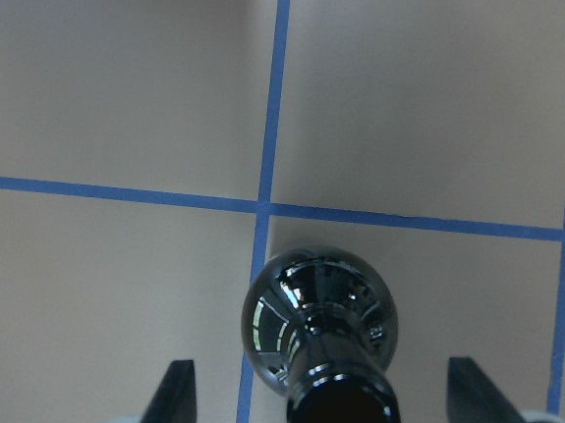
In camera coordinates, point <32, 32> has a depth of 0.364 meters.
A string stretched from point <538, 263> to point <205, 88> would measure 0.296 meters.
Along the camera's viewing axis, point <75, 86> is 0.364 meters out.
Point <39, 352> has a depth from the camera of 0.365 meters.
